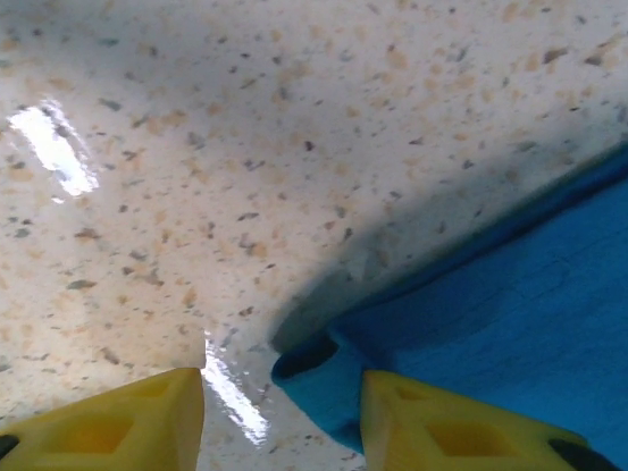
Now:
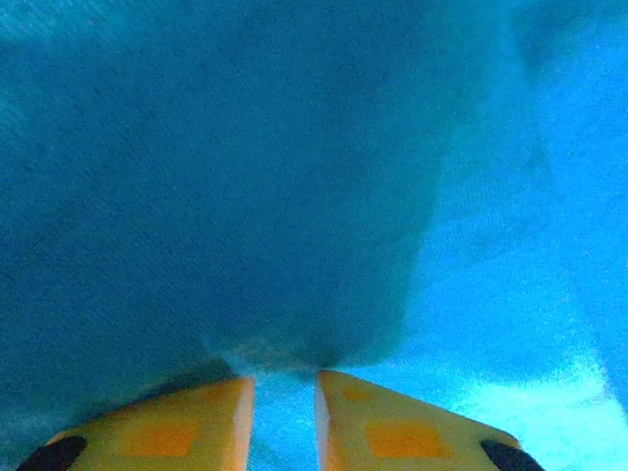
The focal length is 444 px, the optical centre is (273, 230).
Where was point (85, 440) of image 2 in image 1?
on the gripper
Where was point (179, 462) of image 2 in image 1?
on the gripper
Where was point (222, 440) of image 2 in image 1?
on the gripper
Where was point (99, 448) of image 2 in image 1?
on the gripper
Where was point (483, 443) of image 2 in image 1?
on the gripper
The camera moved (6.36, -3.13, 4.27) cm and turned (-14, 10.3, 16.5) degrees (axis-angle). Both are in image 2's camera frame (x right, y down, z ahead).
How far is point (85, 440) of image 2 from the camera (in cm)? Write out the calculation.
Same point in image 1: it moves with the camera, so can't triangulate
Estimated depth ≈ 6.3 cm
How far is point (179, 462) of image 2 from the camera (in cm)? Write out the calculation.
Same point in image 1: it moves with the camera, so can't triangulate
Estimated depth ≈ 5.8 cm
